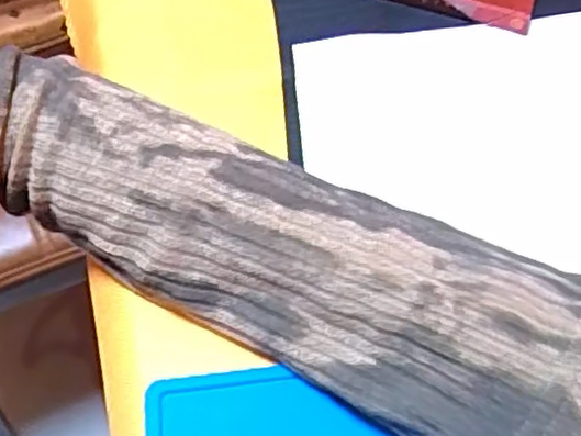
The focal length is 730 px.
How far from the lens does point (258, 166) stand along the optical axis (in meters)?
0.29

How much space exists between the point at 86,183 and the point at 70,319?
82.6cm

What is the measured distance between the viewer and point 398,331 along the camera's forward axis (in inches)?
10.46

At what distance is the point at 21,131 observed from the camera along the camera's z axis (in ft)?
0.97

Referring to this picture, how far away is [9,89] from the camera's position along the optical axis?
11.58 inches

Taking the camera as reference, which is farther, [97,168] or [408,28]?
[408,28]

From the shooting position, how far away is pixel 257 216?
279 mm

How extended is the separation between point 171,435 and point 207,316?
0.151 ft

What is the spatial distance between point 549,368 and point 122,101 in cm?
19.4

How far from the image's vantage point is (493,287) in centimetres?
26.6

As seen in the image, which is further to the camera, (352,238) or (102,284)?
(102,284)

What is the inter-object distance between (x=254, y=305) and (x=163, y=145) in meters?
0.07

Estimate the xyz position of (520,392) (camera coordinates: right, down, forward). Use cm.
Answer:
(7.8, 5.9, 25.1)

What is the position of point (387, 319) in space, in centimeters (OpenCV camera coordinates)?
(3.5, 3.6, 26.6)

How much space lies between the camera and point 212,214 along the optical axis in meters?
0.28

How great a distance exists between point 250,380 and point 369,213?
80 millimetres

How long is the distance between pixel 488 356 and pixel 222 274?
0.339ft

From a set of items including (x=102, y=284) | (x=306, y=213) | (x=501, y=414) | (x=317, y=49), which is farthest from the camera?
(x=317, y=49)

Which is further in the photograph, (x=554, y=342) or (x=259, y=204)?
(x=259, y=204)

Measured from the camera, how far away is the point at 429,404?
0.26 metres

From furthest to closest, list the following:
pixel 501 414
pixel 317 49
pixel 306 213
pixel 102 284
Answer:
1. pixel 317 49
2. pixel 102 284
3. pixel 306 213
4. pixel 501 414

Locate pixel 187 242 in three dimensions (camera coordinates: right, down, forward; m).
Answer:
(-0.040, 0.009, 0.284)

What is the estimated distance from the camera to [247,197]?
282 millimetres
